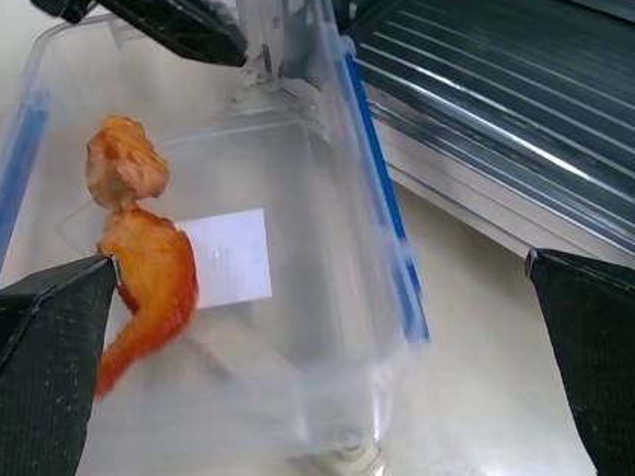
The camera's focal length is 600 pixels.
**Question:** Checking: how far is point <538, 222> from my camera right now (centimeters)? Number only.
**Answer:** 25.7

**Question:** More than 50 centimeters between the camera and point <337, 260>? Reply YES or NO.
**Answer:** NO.

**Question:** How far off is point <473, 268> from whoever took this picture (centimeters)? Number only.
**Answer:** 28.4

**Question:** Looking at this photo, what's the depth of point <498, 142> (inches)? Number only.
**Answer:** 11.2

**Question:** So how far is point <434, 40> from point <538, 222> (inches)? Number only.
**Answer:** 5.4

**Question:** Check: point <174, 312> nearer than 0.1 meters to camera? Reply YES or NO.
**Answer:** NO.

